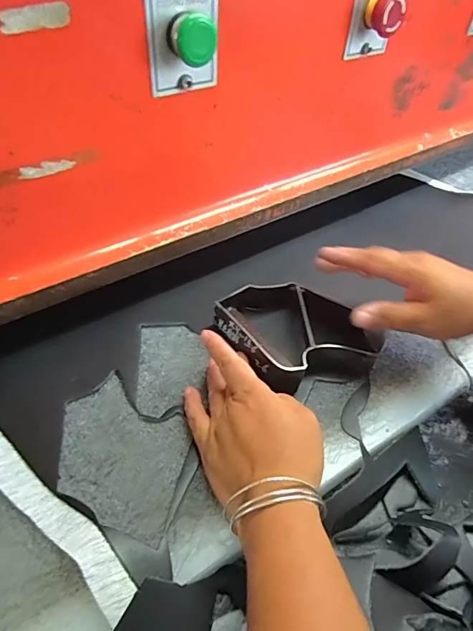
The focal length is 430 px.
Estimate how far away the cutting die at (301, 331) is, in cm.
41.9
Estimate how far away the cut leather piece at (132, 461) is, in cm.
34.5
